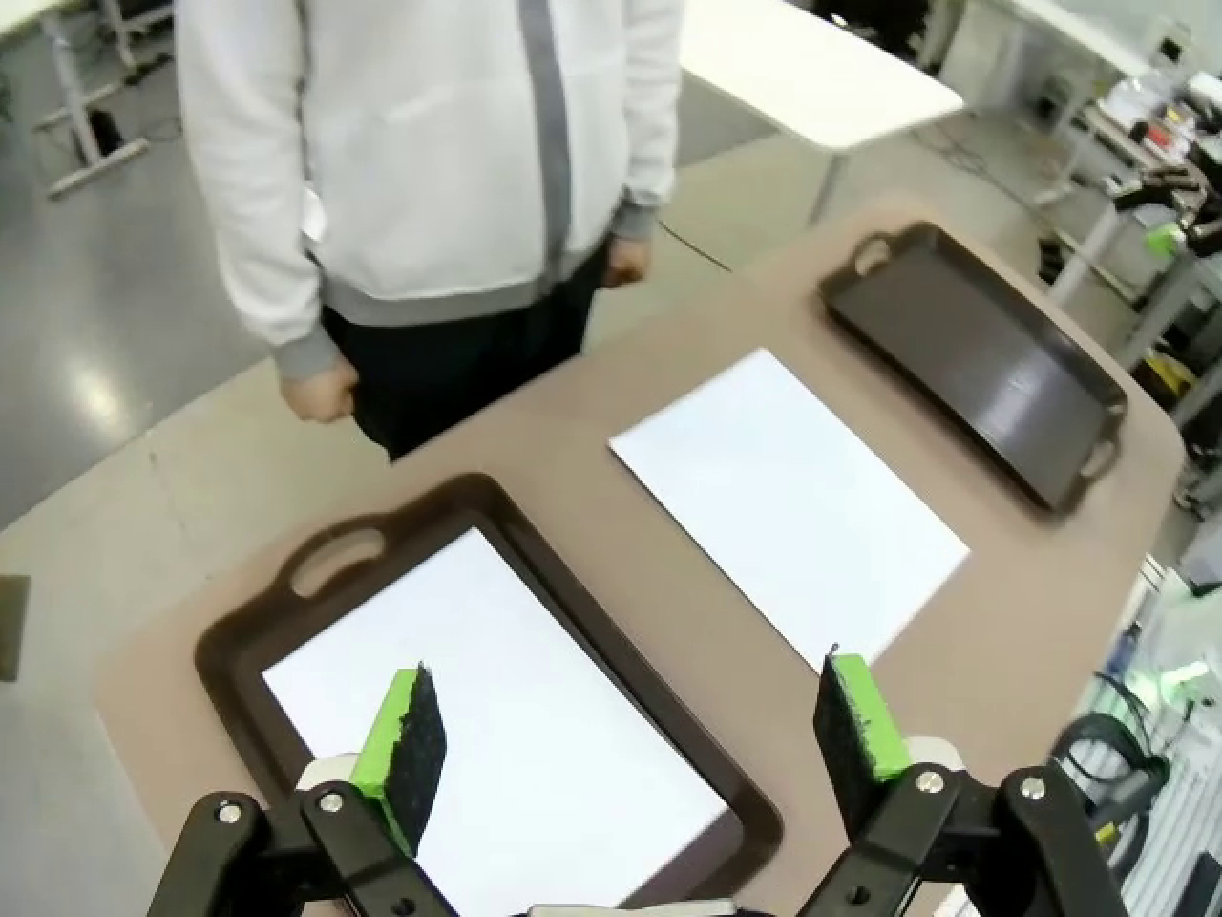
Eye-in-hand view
[request] If the paper seen at <825, 539> were dragged vertically to the bottom of the photo, would the bottom-left quarter contain it?
[reply] no
[request] Splitting the image down the middle and listing items per half, on which half's list, right or left, does the paper seen at <825, 539> appear?
[reply] right
